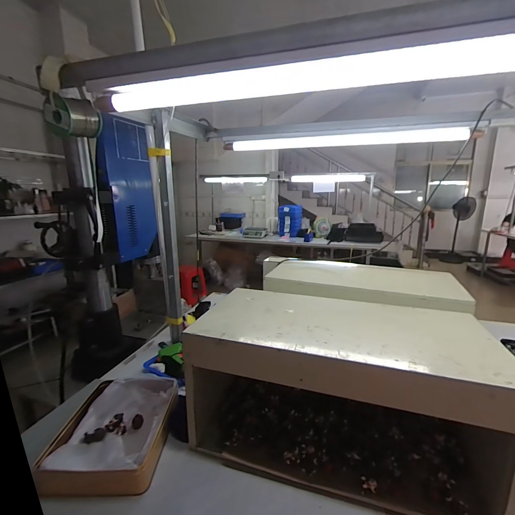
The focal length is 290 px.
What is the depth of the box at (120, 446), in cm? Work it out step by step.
Endpoints: (34, 462), (158, 462)
True size ≈ 27.1 cm
Apparent size = 158 − 34 = 124 px
Distance = focal length × true size / apparent size = 290 × 27.1 / 124 = 63.4 cm
